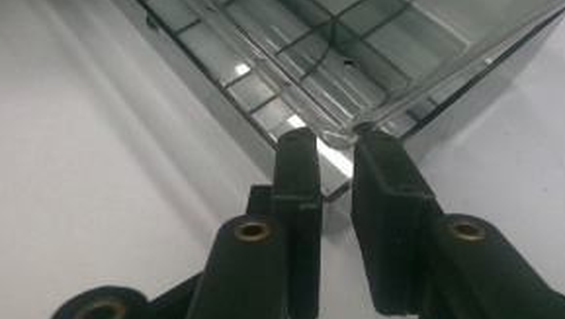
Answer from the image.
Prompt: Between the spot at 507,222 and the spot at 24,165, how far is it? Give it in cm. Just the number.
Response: 18.4

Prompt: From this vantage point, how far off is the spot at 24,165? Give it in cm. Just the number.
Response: 16.6

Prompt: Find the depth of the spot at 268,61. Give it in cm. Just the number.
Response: 17.8

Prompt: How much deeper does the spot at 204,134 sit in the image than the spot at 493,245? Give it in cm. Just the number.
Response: 10.8

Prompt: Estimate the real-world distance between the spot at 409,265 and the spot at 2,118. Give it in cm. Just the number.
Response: 17.5

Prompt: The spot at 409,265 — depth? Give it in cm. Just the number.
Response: 7.5

